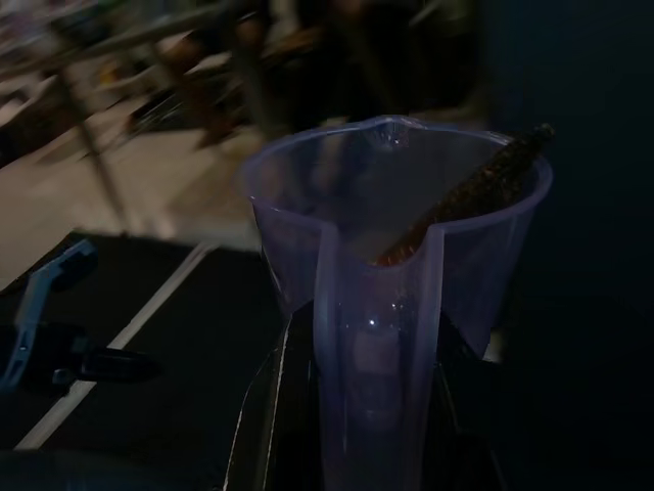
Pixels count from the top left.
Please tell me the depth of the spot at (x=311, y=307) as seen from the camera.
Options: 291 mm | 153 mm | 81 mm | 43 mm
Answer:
81 mm
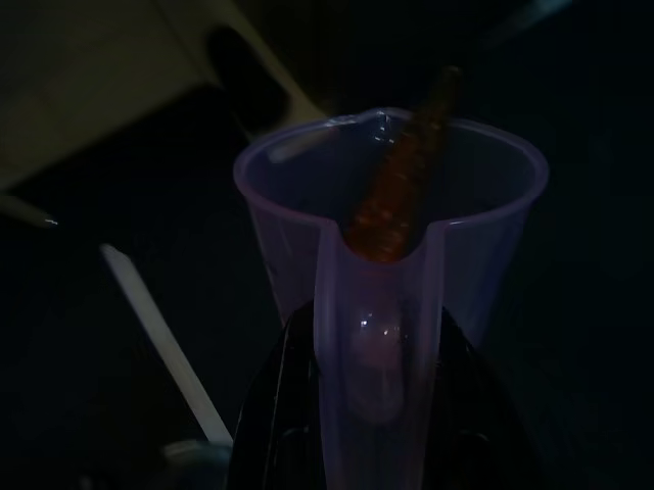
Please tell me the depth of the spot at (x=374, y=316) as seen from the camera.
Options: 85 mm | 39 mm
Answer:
85 mm
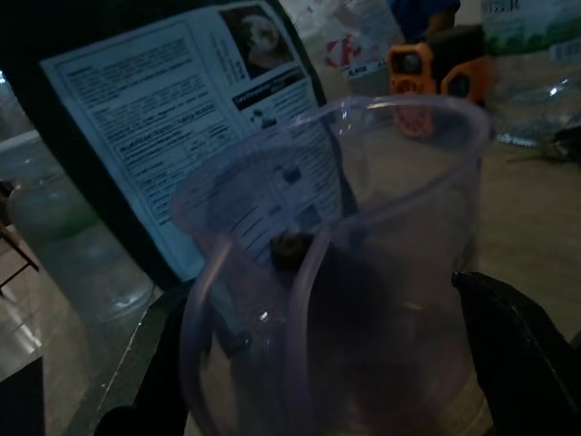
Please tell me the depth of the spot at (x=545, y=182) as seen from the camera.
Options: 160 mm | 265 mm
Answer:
265 mm
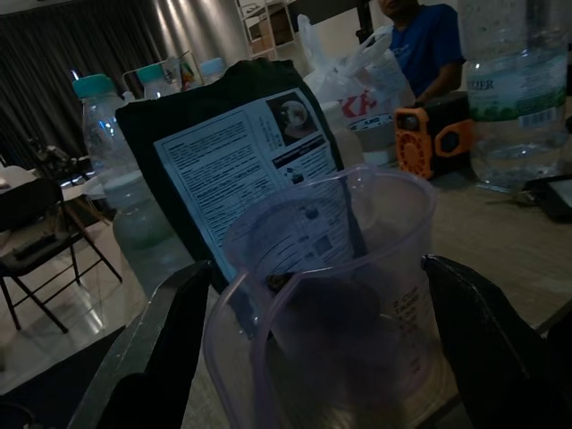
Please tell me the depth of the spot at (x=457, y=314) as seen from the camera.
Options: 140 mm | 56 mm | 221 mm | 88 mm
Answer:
88 mm
